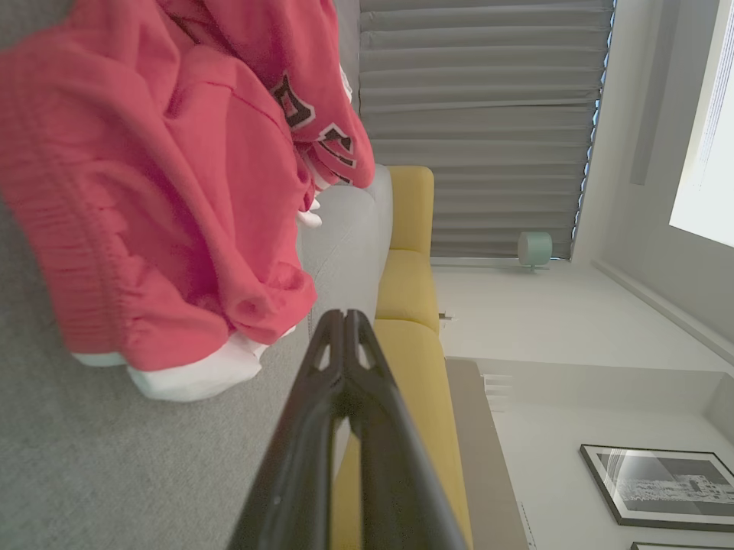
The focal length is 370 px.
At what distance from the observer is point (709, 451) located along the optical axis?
179.9 centimetres

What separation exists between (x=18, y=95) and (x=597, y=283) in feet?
12.528

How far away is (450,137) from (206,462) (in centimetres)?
374.2

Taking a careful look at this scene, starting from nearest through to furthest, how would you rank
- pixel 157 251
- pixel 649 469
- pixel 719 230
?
pixel 157 251 → pixel 649 469 → pixel 719 230

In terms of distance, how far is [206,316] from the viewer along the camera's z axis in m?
0.131

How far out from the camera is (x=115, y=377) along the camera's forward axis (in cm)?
13.4

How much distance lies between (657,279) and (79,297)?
3656 millimetres

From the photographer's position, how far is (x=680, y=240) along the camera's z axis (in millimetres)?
2732

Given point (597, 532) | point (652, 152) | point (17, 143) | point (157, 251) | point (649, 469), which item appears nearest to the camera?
point (17, 143)

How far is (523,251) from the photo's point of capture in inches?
136.01

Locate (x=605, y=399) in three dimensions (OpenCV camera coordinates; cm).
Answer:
(132.2, 69.5, 210.0)

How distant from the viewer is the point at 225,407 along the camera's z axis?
8.34 inches

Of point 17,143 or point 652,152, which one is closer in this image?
point 17,143

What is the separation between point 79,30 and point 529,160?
3.972m

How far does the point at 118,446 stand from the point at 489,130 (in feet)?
12.648

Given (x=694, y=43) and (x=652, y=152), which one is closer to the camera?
(x=694, y=43)

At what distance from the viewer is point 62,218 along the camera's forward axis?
8.3 cm

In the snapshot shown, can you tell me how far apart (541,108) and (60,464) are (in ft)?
13.179

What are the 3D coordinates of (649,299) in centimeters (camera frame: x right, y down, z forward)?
(208.4, 18.0, 284.5)

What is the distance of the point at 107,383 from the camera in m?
0.130

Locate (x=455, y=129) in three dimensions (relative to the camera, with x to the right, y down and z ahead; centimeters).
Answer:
(80.3, -133.3, 354.0)

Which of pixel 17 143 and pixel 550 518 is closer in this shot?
pixel 17 143

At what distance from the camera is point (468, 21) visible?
3.246m
